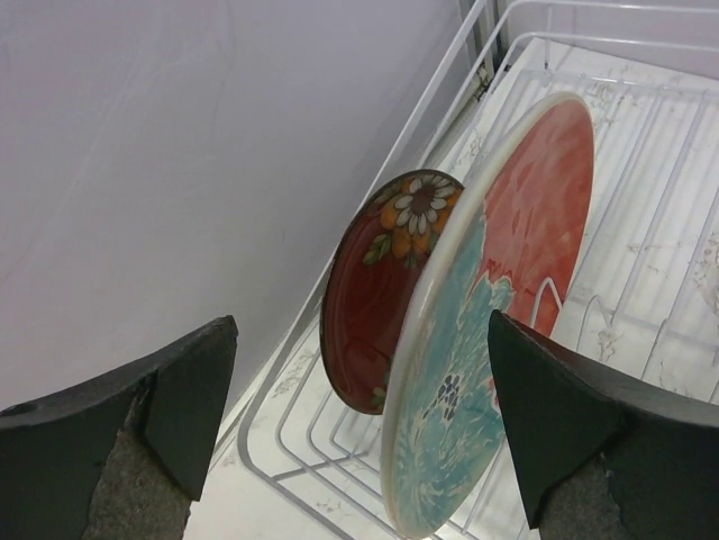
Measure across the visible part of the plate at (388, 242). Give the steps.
Physical size ≈ 13.7 cm
Edge pixels: (337, 392), (417, 170)
Size in pixels = √((417 - 337)² + (392 - 170)²) = 236 px
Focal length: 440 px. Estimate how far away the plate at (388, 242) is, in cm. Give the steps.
Depth = focal length · physical size / size in pixels = 440 · 13.7 / 236 = 25.5 cm
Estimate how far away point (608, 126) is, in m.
0.367
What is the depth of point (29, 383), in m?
0.267
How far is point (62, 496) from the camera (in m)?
0.065
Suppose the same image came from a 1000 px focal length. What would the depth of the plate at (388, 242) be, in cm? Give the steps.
Depth = focal length · physical size / size in pixels = 1000 · 13.7 / 236 = 58.1 cm
